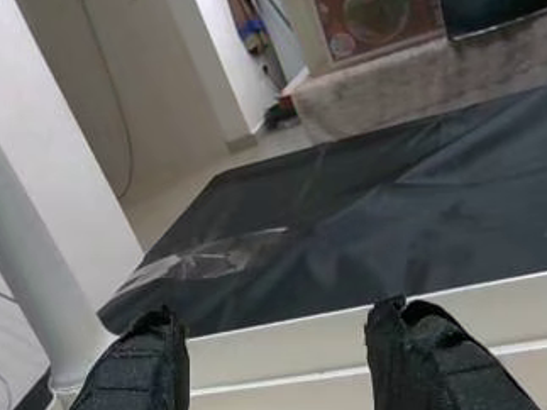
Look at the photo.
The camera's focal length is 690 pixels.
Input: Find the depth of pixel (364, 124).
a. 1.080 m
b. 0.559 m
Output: a.
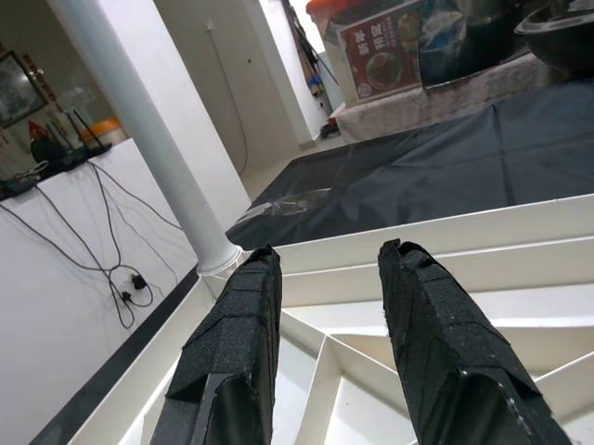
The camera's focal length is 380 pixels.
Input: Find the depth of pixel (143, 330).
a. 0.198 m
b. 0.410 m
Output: b.
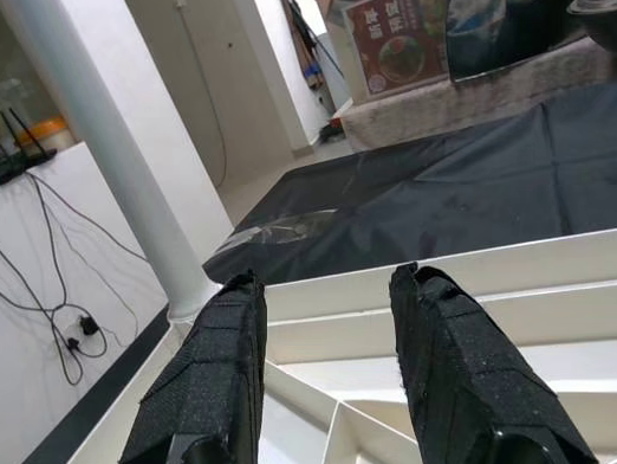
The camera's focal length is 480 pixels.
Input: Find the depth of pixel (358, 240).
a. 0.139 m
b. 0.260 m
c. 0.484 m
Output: c.
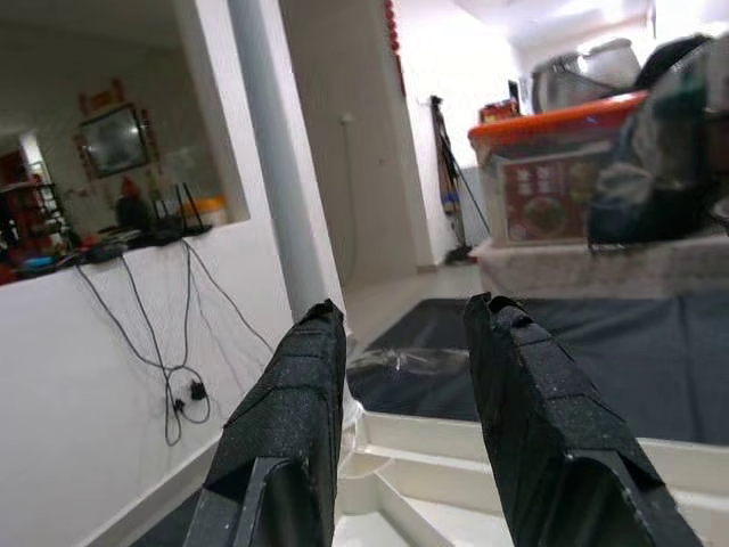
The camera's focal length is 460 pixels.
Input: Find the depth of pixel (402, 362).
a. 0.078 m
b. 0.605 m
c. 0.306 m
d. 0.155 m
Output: b.
